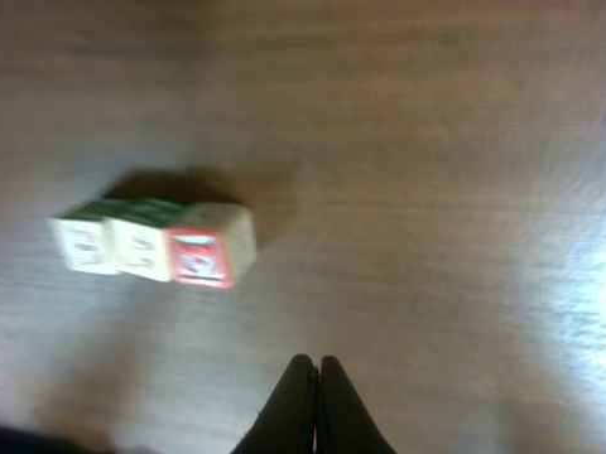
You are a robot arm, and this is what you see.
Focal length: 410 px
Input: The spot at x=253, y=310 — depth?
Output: 0.239 metres.
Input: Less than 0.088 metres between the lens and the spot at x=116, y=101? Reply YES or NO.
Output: NO.
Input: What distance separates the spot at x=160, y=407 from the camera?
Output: 0.310 metres.
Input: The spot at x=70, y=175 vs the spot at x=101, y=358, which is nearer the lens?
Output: The spot at x=70, y=175.
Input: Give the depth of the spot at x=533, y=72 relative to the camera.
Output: 0.148 metres.
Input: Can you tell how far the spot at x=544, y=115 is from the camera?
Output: 0.153 metres.
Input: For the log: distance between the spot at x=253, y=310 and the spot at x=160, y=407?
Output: 0.137 metres.
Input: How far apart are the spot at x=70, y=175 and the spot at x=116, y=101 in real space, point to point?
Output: 0.060 metres.
